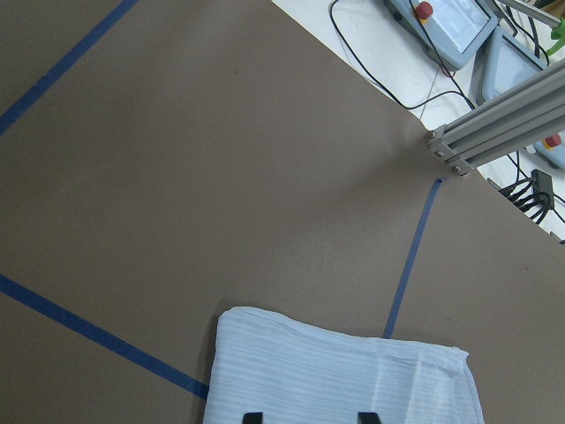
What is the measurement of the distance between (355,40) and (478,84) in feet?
0.946

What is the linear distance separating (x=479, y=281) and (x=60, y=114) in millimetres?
492

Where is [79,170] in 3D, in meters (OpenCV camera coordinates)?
(-0.166, -0.036, 0.335)

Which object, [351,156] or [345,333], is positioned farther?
[351,156]

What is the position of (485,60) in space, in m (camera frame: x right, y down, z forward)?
(0.401, -0.305, 0.813)

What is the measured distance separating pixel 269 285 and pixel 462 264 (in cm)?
26.3

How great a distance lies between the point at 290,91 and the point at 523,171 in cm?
56.3

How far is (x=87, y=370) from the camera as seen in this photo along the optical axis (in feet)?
0.983

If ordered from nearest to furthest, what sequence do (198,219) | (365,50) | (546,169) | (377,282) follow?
(198,219) → (377,282) → (365,50) → (546,169)

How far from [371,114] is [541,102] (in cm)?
17.8

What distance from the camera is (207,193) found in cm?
38.0

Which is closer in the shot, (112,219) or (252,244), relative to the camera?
(112,219)

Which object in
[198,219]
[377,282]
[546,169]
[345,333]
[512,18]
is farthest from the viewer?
[512,18]

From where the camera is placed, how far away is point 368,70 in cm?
67.7

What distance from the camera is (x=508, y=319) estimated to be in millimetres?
517

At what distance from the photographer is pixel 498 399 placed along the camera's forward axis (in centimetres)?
47.2

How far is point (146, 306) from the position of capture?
329 millimetres

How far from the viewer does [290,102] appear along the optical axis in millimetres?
452

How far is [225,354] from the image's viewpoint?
345 millimetres

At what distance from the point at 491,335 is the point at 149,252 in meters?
0.411

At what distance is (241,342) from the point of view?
0.354 meters

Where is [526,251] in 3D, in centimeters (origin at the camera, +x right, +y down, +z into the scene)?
(34.0, 5.1, 57.1)

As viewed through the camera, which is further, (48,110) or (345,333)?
(345,333)
